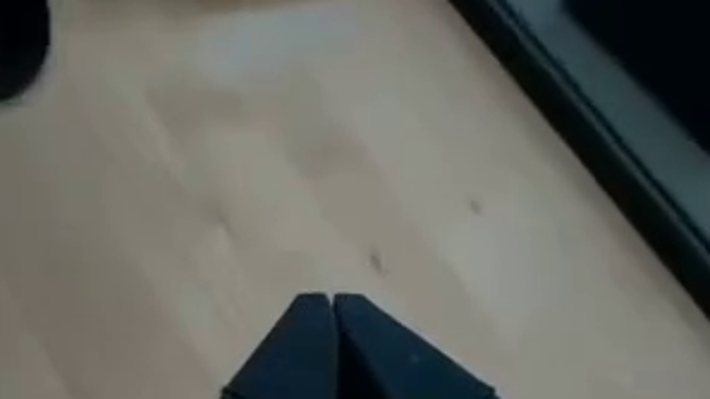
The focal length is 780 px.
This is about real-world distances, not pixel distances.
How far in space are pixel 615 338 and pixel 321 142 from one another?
16.2 cm

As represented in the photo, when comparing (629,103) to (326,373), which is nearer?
(326,373)

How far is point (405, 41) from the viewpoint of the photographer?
1.383 ft

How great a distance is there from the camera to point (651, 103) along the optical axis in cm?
211.1

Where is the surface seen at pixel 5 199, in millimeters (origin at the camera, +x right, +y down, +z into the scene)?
(-124, 0, 263)

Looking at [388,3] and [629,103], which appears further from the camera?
[629,103]

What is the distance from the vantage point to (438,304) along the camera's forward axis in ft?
1.095

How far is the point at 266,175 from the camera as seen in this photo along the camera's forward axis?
32.6 cm

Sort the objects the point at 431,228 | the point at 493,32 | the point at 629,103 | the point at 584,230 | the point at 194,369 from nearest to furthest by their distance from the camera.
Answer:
the point at 194,369
the point at 431,228
the point at 584,230
the point at 493,32
the point at 629,103

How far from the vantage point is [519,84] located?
0.448m

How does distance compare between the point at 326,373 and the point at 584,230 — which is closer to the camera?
the point at 326,373

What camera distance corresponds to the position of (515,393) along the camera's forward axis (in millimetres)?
327

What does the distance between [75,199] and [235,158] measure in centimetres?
7.2

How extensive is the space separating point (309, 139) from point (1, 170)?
0.443 ft

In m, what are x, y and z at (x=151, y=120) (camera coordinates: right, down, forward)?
(-0.084, -0.032, 0.312)

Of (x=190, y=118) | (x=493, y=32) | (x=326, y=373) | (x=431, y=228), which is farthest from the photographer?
(x=493, y=32)

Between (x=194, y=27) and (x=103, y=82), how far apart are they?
0.197ft

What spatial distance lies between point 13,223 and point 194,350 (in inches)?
3.04

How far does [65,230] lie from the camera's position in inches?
10.53

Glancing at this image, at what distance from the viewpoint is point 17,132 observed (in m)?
0.279

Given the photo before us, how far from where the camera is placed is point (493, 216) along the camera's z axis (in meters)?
0.380

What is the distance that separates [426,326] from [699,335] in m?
0.160

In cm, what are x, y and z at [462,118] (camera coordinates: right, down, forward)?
(5.4, -4.2, 41.0)
